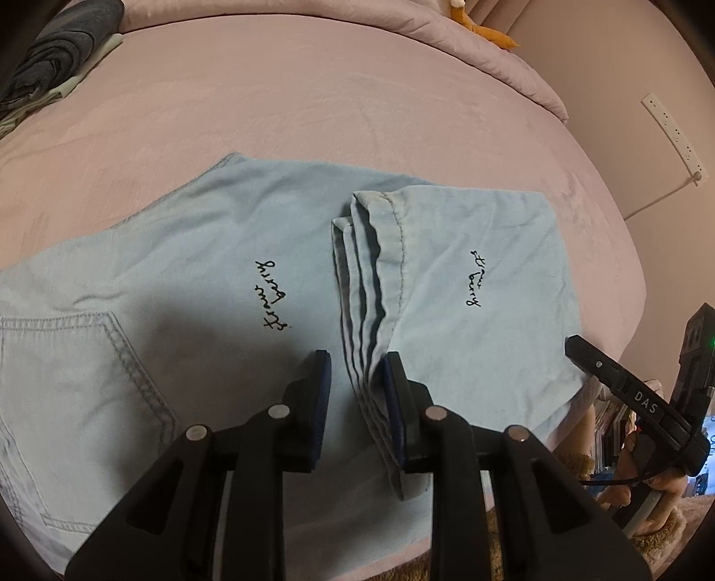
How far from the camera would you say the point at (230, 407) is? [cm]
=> 9.4 cm
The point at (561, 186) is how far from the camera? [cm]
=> 31.2 cm
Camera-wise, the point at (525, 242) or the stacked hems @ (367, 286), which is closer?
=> the stacked hems @ (367, 286)
